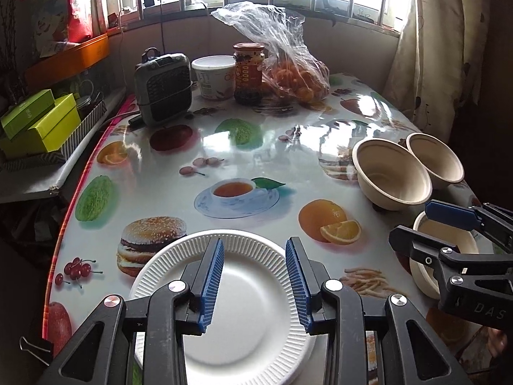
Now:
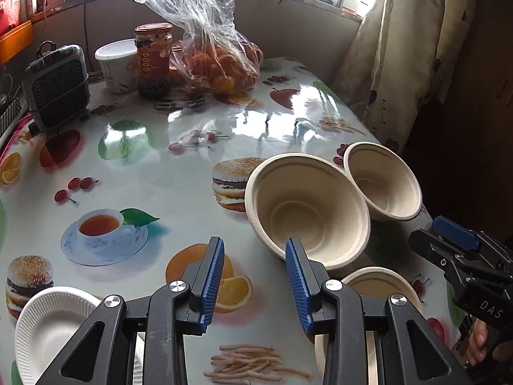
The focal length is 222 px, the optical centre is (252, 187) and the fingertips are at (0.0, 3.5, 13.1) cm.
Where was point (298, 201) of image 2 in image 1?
[380, 173]
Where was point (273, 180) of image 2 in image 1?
[364, 156]
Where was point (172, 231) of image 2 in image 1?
[297, 192]
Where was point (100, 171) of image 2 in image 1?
[222, 153]
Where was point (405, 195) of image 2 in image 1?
[451, 169]
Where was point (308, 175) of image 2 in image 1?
[386, 153]
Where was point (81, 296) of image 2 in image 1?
[241, 234]
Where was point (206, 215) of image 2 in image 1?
[319, 182]
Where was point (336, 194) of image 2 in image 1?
[406, 166]
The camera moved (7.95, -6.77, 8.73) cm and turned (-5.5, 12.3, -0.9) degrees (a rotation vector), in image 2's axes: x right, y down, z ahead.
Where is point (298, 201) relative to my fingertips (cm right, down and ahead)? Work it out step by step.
Match in image 1: (380, 173)
Lens distortion: significant, but it mostly cancels in the depth
Without the rotation = (380, 173) rotated by (5.5, -12.3, 0.9) degrees = (324, 155)
Shift in y = 155 - 201 = -46 px
Pixels from centre = 155 - 187 = -32 px
Depth = (focal length * move down - pixels from centre * move ahead) / shift = (222 * (-6.77) - (-32) * 8.73) / (-46) = (-1502.94 - (-279.36)) / (-46) = -1223.58 / (-46) = 26.6 cm
Right of the camera = (x - centre x) * depth / focal length = (298 - 252) * 26.6 / 222 = 5.5 cm
Down from the camera = (y - centre y) * depth / focal length = (201 - 187) * 26.6 / 222 = 1.7 cm
From the fingertips = (right, down, depth) - fingertips = (5.5, 1.7, 26.6) - (0.0, 3.5, 13.1) = (5.5, -1.8, 13.5) cm
Would the fingertips close on that exact spot? no
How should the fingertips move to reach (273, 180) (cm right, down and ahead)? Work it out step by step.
Match in image 1: (364, 156)
Lens distortion: too large to triangulate
Depth: about 23.4 cm
Right of the camera = (x - centre x) * depth / focal length = (273 - 252) * 23.4 / 222 = 2.2 cm
Down from the camera = (y - centre y) * depth / focal length = (180 - 187) * 23.4 / 222 = -0.7 cm
From the fingertips = (right, down, depth) - fingertips = (2.2, -0.7, 23.4) - (0.0, 3.5, 13.1) = (2.2, -4.2, 10.3) cm
Would the fingertips close on that exact spot? no
